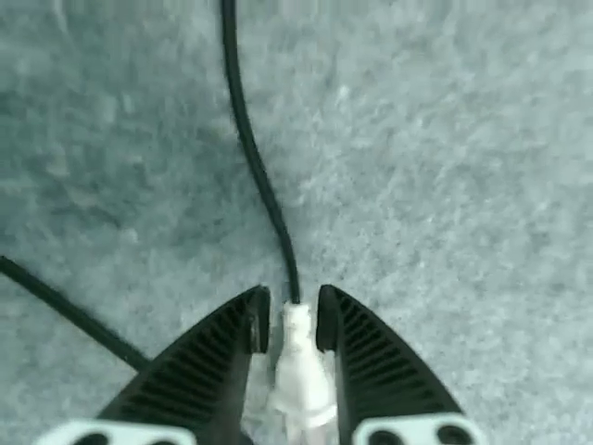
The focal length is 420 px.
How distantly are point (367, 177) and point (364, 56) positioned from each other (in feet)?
0.13

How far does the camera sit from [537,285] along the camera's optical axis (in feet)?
0.48

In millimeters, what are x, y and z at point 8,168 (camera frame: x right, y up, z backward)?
(-97, 18, -136)

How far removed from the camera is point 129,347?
14.9 centimetres

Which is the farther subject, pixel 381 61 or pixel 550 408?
pixel 550 408

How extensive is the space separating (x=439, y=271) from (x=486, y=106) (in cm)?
5.7

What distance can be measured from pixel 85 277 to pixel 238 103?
0.260 ft

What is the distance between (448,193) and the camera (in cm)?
14.0

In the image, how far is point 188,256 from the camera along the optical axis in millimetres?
143

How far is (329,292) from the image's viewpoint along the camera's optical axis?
4.93 inches

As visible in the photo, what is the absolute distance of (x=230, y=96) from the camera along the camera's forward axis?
0.440ft

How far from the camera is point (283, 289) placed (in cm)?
14.6

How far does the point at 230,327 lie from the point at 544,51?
12.9cm

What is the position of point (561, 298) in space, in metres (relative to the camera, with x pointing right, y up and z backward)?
(0.089, -0.027, -0.147)

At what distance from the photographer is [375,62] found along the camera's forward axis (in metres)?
0.13
